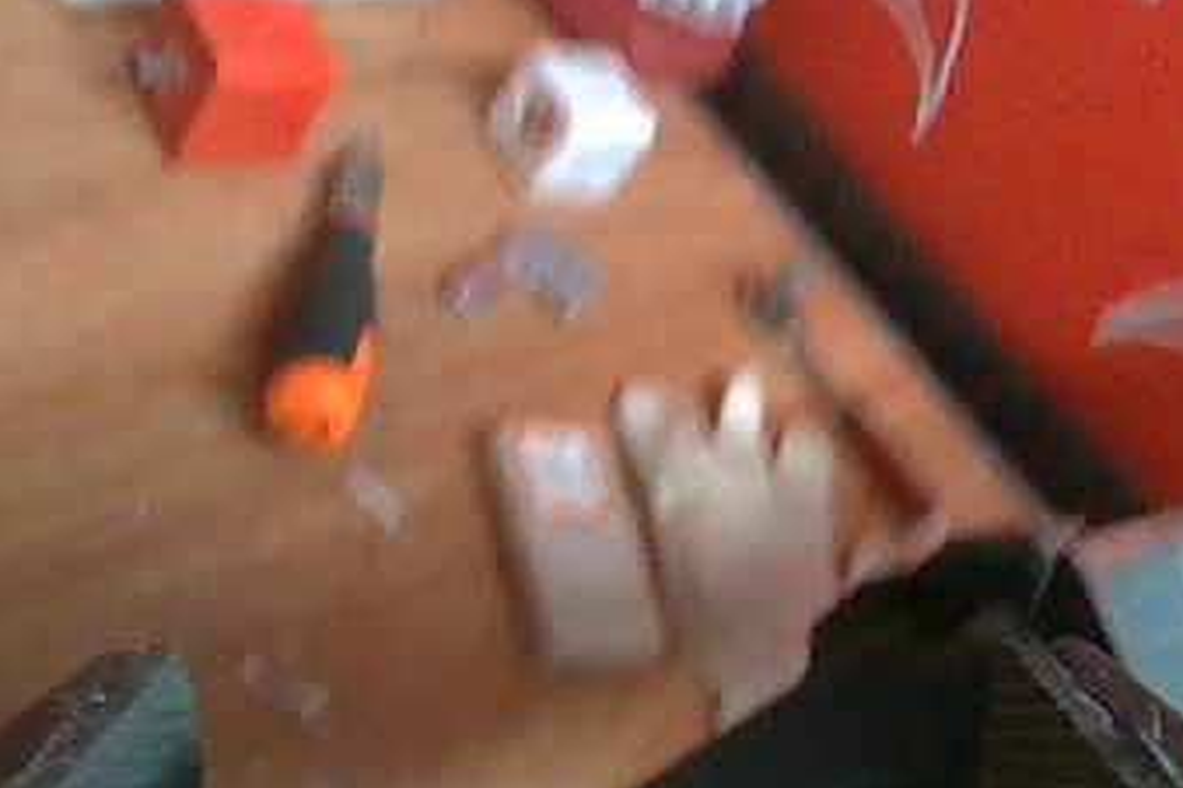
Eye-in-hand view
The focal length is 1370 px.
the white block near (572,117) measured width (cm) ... 8.6
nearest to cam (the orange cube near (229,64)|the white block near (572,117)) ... orange cube
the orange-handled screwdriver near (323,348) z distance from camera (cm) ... 49.7
